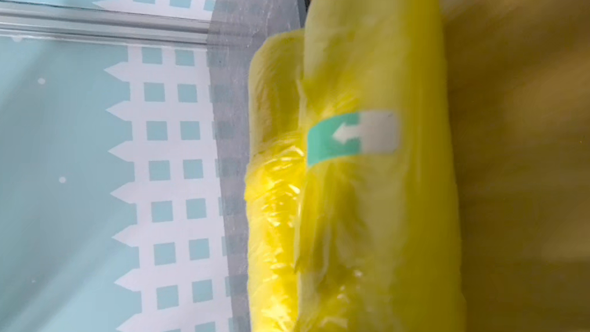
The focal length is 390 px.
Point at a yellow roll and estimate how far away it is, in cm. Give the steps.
Pixel: (376, 240)
Edge pixels: (296, 252), (460, 251)
Size in the image = √((460 - 296)² + (252 - 251)²) = 164 px
True size ≈ 4.2 cm
Distance from the camera = focal length × true size / size in the image = 390 × 4.2 / 164 = 10.0 cm
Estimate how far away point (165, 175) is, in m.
0.612
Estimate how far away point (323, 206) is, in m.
0.098
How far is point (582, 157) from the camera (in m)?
0.088
